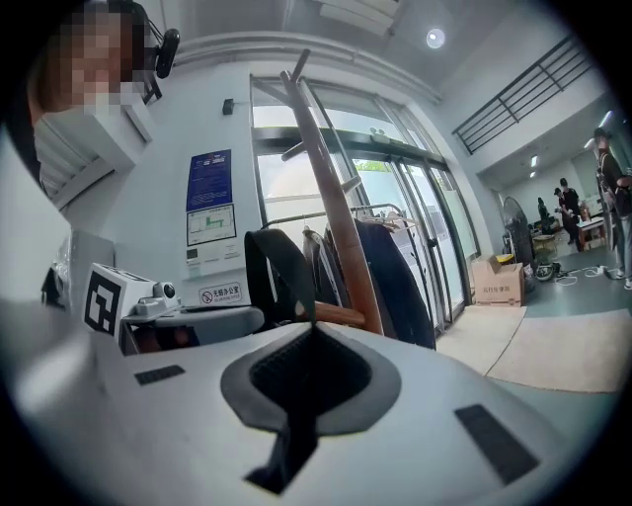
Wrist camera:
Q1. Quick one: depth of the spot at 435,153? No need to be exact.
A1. Approximately 2.2 meters.

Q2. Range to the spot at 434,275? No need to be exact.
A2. I'd say 1.5 meters.

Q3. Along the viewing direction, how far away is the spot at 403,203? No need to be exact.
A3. Around 1.6 meters.

